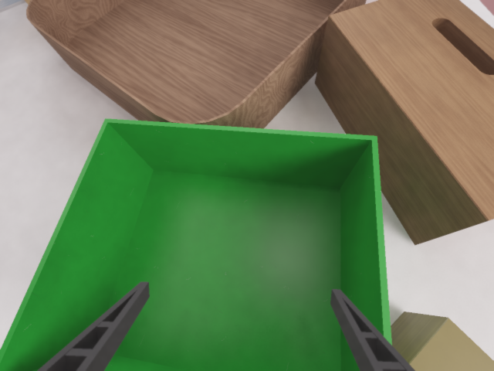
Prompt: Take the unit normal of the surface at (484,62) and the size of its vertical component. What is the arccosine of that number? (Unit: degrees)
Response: 90

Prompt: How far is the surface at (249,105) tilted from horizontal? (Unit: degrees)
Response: 90

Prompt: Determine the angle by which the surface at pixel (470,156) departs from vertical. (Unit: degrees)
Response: 90

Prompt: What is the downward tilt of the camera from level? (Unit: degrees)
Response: 66

